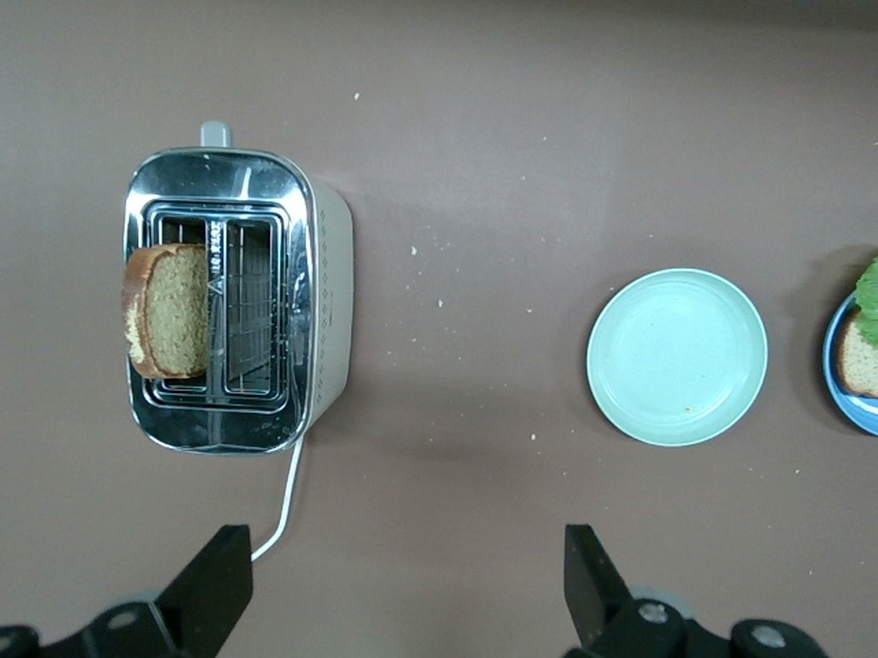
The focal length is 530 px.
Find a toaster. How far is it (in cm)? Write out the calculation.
Pixel: (272, 226)
Edges: (238, 150), (238, 453)
Size in the image = 453 - 150 = 303 px
Real size ≈ 24.2 cm
Distance from the camera = focal length · real size / size in the image = 530 · 24.2 / 303 = 42.3 cm
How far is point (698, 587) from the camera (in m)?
0.638
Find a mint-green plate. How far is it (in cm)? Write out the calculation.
Pixel: (678, 343)
Edges: (587, 357), (766, 357)
Size in the image = 766 - 587 = 179 px
Real size ≈ 19.8 cm
Distance from the camera = focal length · real size / size in the image = 530 · 19.8 / 179 = 58.6 cm
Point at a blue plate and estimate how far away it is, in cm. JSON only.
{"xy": [855, 403], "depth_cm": 59.4}
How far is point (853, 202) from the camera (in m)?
0.580
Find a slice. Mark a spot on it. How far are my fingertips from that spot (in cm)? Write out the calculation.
Where the fingertips would meet: pixel (409, 535), depth ≈ 16.4 cm
Slice: pixel (166, 274), depth ≈ 39.7 cm
Forward = object depth - fingertip depth = 39.7 - 16.4 = 23.3 cm
Right of the fingertips ≈ -19.7 cm
Down from the fingertips ≈ -10.7 cm
Total distance = √(forward² + right² + down²) = √(23.3² + (-19.7)² + (-10.7)²) = 32.3 cm
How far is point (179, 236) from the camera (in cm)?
44.0
